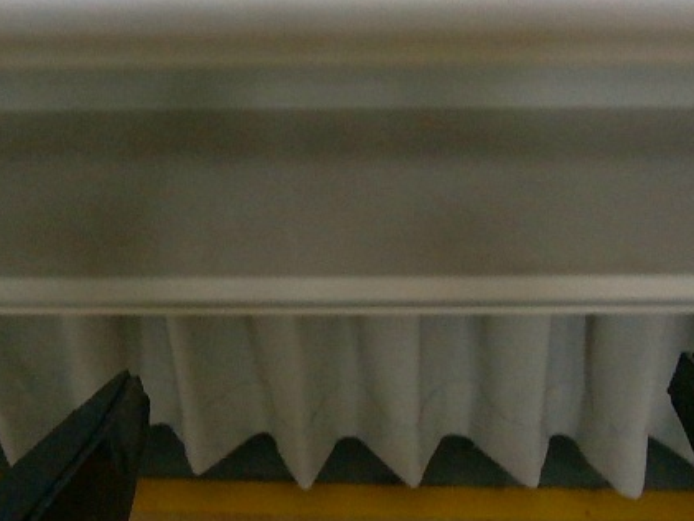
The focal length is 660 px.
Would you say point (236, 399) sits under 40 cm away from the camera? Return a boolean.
False
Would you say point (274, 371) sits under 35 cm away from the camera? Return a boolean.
False
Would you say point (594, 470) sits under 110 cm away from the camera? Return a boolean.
True
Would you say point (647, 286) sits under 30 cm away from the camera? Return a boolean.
False
